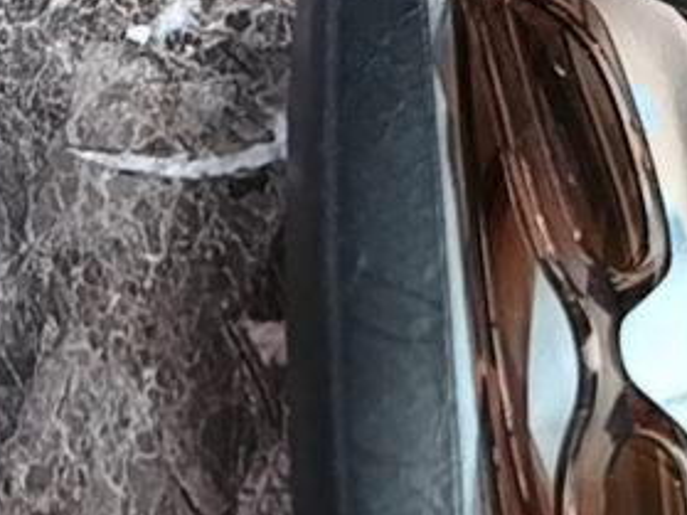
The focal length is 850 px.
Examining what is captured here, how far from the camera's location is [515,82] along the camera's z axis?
0.438 ft

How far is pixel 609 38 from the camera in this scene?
14.5cm

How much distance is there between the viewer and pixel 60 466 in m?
0.157

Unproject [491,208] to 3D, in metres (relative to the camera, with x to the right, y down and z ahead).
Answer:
(0.022, -0.007, 0.124)

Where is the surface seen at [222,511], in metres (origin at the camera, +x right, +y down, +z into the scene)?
(-0.023, 0.047, 0.153)

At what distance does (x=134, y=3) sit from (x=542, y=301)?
0.397ft

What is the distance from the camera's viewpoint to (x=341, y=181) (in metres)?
0.084

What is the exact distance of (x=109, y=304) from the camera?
6.54 inches

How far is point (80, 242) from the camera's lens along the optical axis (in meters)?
0.171

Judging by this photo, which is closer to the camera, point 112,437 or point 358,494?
point 358,494

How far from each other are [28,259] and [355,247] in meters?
0.112

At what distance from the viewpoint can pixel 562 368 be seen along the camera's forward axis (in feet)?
0.388

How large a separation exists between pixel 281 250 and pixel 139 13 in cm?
6.8

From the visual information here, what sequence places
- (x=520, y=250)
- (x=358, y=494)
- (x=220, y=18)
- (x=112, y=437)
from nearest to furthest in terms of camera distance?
(x=358, y=494), (x=520, y=250), (x=112, y=437), (x=220, y=18)

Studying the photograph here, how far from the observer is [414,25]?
90 mm

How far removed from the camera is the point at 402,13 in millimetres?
90

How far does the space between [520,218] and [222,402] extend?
69mm

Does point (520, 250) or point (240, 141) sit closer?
point (520, 250)

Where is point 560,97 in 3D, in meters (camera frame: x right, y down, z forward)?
(0.036, -0.027, 0.136)

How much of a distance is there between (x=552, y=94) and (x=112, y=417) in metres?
0.102

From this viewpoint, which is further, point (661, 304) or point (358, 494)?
point (661, 304)

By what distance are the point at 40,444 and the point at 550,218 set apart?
0.107m

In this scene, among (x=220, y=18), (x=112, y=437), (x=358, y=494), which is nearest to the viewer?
(x=358, y=494)
